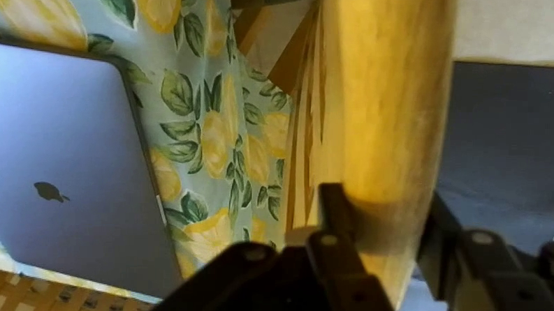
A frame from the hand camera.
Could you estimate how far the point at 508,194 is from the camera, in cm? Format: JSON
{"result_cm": 141.9}
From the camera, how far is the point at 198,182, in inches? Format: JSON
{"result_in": 19.6}
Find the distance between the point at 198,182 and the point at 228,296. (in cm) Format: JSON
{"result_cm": 39.9}
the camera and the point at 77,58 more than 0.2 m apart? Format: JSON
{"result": true}
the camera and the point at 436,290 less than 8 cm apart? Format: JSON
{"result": false}
